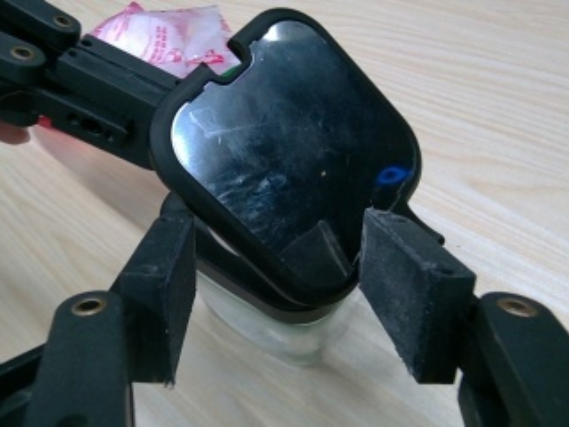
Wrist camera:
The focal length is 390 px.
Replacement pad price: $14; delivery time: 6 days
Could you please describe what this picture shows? The picture shows two black gripper jaws in front of a shiny, dark, rounded panel in a black frame, with a clear container beneath it and a pink and white packet behind, all on a pale wood-grain surface.
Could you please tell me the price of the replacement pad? The replacement pad costs $14.
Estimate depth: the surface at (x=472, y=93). 289 mm
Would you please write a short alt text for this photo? A robot gripper with dark jaws near a glossy black panel and a clear container on a light wood-grain surface.
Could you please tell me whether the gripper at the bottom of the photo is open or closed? It is open.
